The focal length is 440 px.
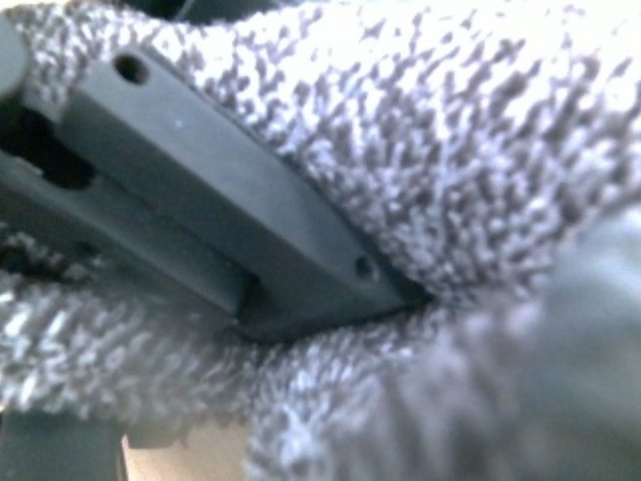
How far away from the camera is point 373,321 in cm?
4.9

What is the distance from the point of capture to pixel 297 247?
36mm

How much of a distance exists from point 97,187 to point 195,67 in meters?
0.01

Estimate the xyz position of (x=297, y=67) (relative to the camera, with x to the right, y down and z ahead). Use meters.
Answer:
(-0.002, -0.015, 0.038)

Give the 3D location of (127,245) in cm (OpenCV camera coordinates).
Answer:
(-1.5, 0.0, 3.5)

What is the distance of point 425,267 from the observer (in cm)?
4.0

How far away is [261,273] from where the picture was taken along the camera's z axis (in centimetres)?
4.0

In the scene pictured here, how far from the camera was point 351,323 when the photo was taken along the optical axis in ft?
0.15

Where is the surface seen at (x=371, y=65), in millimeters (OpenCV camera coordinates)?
(4, -14, 35)

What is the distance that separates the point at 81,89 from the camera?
3.0 centimetres

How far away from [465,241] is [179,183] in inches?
0.91

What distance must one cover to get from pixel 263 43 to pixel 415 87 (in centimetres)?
1.6

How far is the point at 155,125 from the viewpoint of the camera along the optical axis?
31 mm

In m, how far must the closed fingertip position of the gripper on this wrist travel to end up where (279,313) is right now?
0.07

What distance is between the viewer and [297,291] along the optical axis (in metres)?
0.04

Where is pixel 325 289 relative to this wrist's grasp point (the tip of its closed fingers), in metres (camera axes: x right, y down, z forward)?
(-0.012, -0.002, -0.073)

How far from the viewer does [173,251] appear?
36 millimetres

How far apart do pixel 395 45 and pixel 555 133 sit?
1.4 cm
